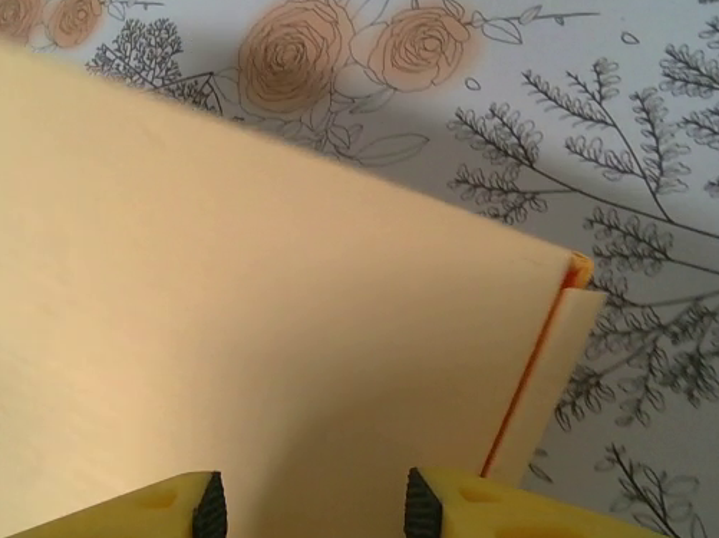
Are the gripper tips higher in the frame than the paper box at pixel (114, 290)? No.
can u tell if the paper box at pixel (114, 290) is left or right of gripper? Left.
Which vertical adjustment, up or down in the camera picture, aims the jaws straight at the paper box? Up.
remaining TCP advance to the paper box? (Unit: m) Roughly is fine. 0.05 m.
